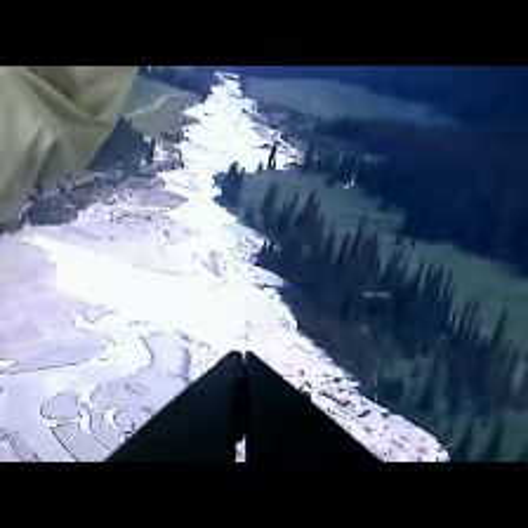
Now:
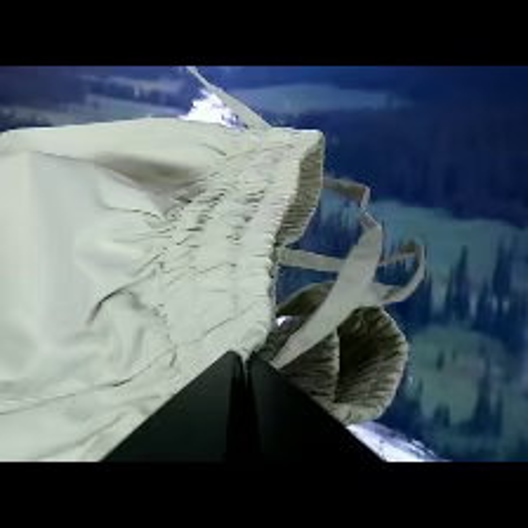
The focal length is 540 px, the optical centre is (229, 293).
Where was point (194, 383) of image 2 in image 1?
on the gripper
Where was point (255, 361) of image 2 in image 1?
on the gripper
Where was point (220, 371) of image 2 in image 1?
on the gripper
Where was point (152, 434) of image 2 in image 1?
on the gripper
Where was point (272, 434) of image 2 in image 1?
on the gripper
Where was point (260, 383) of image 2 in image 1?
on the gripper
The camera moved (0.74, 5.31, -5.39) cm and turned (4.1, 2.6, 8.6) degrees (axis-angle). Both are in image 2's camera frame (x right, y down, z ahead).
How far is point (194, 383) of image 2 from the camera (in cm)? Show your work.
Same point in image 1: it moves with the camera, so can't triangulate
Estimated depth ≈ 13.6 cm
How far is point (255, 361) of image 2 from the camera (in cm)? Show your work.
Same point in image 1: it moves with the camera, so can't triangulate
Estimated depth ≈ 15.3 cm
